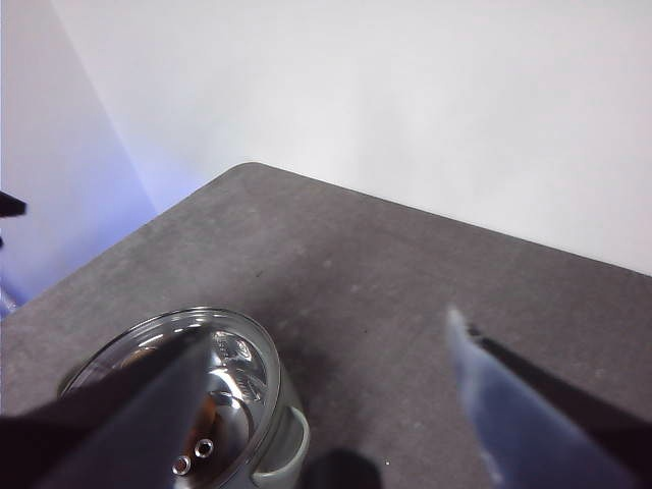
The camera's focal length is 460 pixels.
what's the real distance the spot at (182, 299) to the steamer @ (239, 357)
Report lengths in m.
Estimated: 0.262 m.
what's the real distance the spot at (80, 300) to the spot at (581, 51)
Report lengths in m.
Estimated: 0.831 m.
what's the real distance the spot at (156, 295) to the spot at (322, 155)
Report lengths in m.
Estimated: 0.416 m.
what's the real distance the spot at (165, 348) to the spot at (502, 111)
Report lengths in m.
Estimated: 0.638 m.
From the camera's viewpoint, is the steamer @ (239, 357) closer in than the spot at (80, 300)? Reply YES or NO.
YES
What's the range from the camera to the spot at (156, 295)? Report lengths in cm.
I'd say 77.8 cm.
